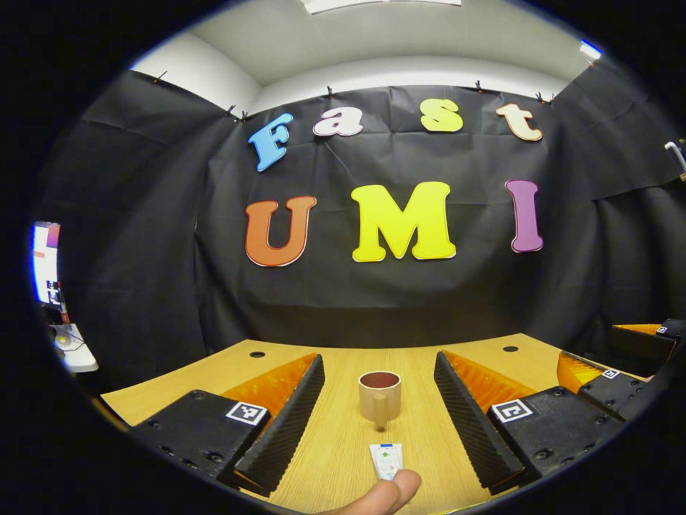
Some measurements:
Looking at the spot at pixel (x=519, y=260) and the spot at pixel (x=276, y=147), the camera sits closer to the spot at pixel (x=519, y=260).
Measured from the camera, the spot at pixel (x=279, y=297) is 0.75 m away.
Comparing how far the spot at pixel (x=352, y=186) and the spot at pixel (x=456, y=257) are from the camera, the nearer is the spot at pixel (x=456, y=257).
Between the spot at pixel (x=355, y=410) and the spot at pixel (x=532, y=274), the one that lies farther from the camera is the spot at pixel (x=532, y=274).
Measured point to point, the spot at pixel (x=352, y=186) and the spot at pixel (x=532, y=274) are 0.71 m apart.
distance from the spot at pixel (x=456, y=257) to the spot at pixel (x=279, y=297) is roughly 0.60 m
The spot at pixel (x=355, y=410) lies at a distance from the spot at pixel (x=519, y=260) of about 0.69 m.
